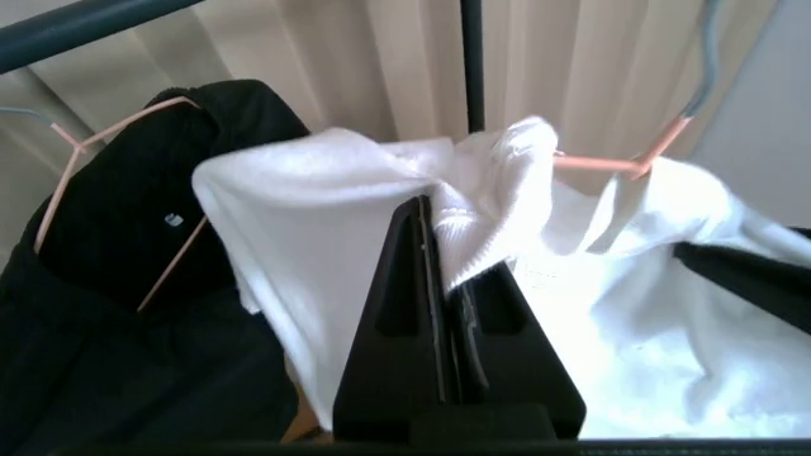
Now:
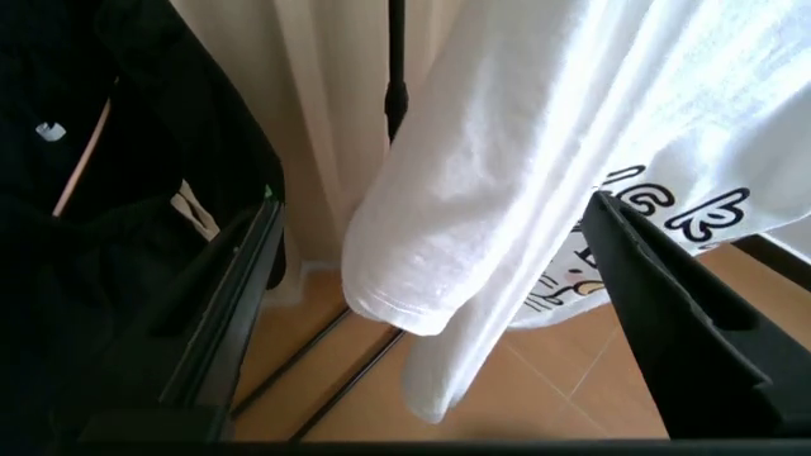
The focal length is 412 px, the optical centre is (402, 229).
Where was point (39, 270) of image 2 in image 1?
[121, 338]
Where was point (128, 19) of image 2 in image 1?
[242, 139]
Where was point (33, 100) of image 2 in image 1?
[163, 202]
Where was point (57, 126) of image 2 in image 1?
[178, 216]
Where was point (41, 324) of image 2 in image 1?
[115, 374]
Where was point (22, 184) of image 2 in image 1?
[142, 261]
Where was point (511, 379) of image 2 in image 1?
out of view
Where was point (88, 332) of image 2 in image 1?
[149, 381]
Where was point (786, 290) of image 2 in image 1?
out of view
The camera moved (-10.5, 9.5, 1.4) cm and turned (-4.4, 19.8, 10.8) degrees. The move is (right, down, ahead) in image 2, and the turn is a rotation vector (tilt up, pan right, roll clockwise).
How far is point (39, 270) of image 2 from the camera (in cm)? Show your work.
Same point in image 1: (121, 338)
Lens distortion: small
Without the rotation = (121, 338) rotated by (4.4, -19.8, -10.8) degrees = (-114, 424)
Shift in y = 424 - 270 = 154 px
Pixels from centre = 424 - 229 = 195 px
Depth = (focal length * move down - pixels from centre * move ahead) / shift = (412 * 9.5 - 195 * 1.4) / 154 = (3914 - 273) / 154 = 3641 / 154 = 23.6 cm
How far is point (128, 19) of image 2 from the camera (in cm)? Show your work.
Same point in image 1: (242, 139)
Lens distortion: small
Without the rotation = (242, 139) rotated by (4.4, -19.8, -10.8) degrees = (15, 135)
Shift in y = 135 - 19 = 116 px
Pixels from centre = 135 - 229 = -94 px
Depth = (focal length * move down - pixels from centre * move ahead) / shift = (412 * 9.5 - (-94) * 1.4) / 116 = (3914 - (-131.6)) / 116 = 4045.6 / 116 = 34.9 cm
